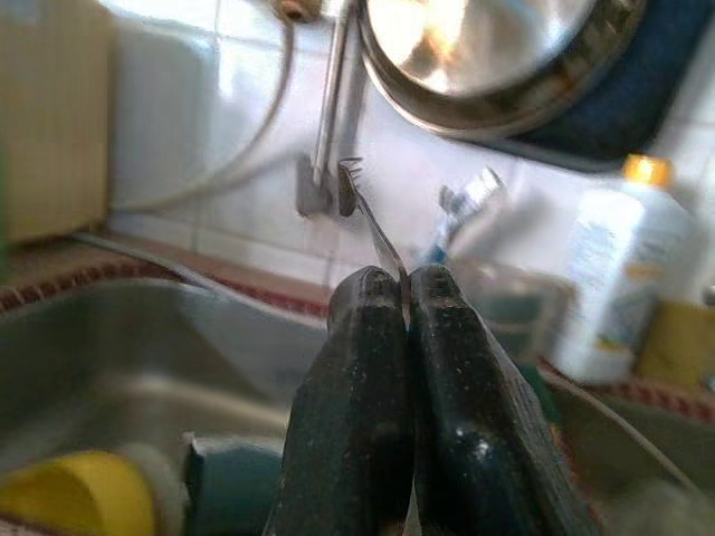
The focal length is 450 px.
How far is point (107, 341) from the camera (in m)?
0.494
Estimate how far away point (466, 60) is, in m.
0.416
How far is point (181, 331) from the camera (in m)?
0.523
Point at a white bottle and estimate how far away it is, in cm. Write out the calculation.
Position in the image: (631, 226)
Edge pixels: (567, 376), (659, 160)
Size in the image = √((659 − 567)² + (376 − 160)²) = 235 px
Actual size ≈ 21.8 cm
Depth = focal length × actual size ÷ size in the image = 450 × 21.8 ÷ 235 = 41.7 cm
